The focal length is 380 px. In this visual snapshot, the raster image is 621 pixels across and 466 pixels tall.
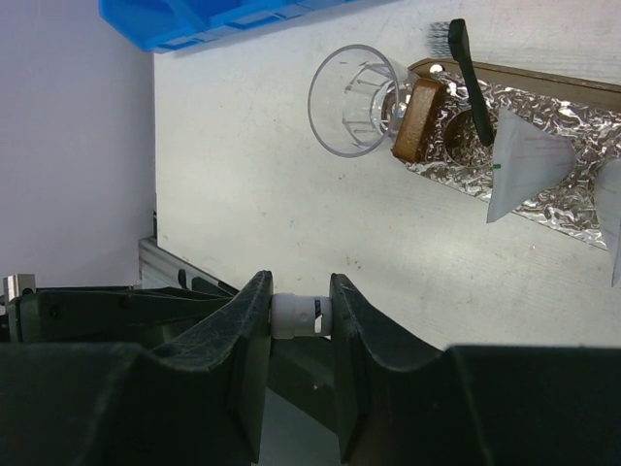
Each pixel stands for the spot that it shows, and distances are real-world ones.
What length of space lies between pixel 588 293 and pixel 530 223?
2.86 inches

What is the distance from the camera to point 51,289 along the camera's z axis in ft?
0.586

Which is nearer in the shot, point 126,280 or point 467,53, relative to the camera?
point 467,53

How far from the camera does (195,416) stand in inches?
2.11

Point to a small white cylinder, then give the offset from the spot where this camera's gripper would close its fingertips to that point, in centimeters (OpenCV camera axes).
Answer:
(301,316), offset (0.1, 0.9, -2.4)

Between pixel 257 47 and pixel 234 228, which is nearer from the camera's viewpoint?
pixel 257 47

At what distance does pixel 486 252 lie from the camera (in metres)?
0.362

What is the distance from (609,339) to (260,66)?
475 millimetres

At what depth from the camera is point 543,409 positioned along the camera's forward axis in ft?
0.099

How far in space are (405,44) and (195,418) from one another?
0.400 metres

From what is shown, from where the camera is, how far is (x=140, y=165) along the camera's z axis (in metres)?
0.737

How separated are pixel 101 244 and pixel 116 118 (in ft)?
0.774

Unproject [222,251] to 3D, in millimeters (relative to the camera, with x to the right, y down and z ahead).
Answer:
(-140, 33, 623)

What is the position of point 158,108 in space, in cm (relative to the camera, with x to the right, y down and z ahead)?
(-26.3, -21.7, 66.8)

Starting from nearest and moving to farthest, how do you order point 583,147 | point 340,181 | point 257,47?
point 583,147 < point 340,181 < point 257,47

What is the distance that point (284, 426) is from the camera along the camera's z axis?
23.70 inches

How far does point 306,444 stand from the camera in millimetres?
577

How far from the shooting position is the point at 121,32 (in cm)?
53.4
